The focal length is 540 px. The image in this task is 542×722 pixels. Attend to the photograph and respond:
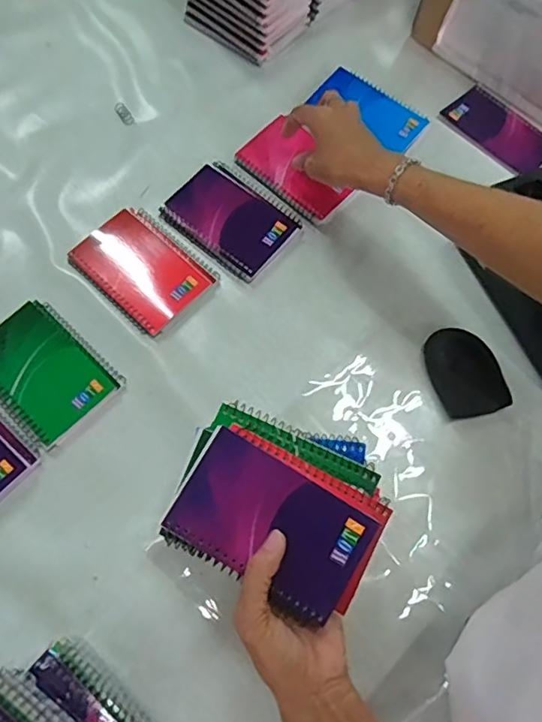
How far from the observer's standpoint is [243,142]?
63.3 cm

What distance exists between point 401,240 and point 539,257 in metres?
0.216

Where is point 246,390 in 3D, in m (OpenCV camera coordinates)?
(-0.024, 0.029, 0.527)

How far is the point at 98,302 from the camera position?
56.4 centimetres

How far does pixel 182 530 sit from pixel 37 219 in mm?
404

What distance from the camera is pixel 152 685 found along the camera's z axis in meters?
0.434

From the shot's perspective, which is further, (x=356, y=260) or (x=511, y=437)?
(x=356, y=260)

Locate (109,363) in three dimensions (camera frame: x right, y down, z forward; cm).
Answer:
(-15.9, 0.3, 53.1)

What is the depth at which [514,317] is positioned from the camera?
1.823 ft

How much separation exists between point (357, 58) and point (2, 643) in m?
0.735

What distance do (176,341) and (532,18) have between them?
50.0 cm

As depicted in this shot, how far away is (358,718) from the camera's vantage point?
0.353 m

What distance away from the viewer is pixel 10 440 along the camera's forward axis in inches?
19.39

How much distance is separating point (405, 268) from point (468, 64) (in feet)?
1.016

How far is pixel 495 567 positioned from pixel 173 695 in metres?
0.290

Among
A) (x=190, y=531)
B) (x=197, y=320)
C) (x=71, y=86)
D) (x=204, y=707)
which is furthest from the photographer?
(x=71, y=86)

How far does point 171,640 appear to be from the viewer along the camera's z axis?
0.448 m

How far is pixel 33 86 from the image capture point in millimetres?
684

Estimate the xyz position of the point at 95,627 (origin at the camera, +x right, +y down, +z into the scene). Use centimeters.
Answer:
(-14.5, 22.0, 44.6)

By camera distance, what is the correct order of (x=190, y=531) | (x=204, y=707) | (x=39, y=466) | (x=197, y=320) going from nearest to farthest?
1. (x=190, y=531)
2. (x=204, y=707)
3. (x=39, y=466)
4. (x=197, y=320)

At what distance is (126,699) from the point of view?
42.4cm

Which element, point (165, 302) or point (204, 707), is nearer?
point (204, 707)

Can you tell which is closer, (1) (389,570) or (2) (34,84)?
(1) (389,570)
